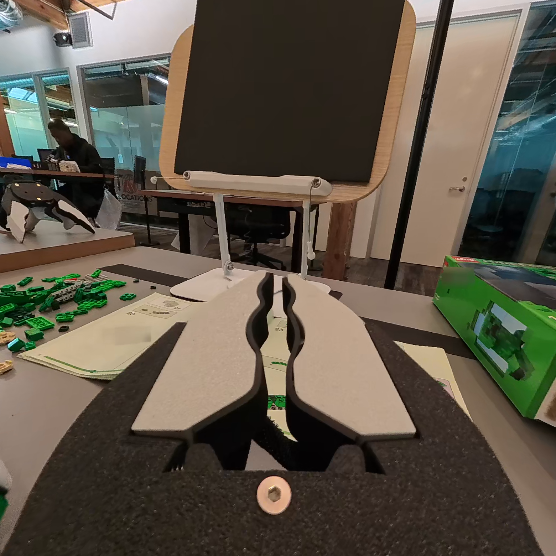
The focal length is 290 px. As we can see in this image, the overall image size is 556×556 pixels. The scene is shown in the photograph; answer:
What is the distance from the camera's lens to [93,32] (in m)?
4.499

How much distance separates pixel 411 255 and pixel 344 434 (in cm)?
390.0

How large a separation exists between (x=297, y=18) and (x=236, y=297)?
1.422 feet

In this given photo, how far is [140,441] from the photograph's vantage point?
0.192 feet

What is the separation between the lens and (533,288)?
0.293 m

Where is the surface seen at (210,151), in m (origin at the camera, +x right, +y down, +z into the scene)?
(-0.096, -0.176, 0.420)

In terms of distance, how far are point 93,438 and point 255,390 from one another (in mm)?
36

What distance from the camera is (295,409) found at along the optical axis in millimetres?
68

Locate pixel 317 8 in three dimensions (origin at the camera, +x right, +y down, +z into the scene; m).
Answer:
(0.047, -0.327, 0.377)

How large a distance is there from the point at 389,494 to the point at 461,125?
391.9cm

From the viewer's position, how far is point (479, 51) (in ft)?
9.541

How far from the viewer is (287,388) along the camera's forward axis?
0.071 meters

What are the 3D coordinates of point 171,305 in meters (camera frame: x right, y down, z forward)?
(-0.144, 0.041, 0.385)

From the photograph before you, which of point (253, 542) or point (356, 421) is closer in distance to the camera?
point (253, 542)

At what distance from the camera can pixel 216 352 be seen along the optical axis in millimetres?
82

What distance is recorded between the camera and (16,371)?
0.242 meters

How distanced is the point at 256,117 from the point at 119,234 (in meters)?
0.461

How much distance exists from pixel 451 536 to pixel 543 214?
13.341ft

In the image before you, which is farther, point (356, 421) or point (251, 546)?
point (356, 421)

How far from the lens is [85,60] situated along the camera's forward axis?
4.674 m
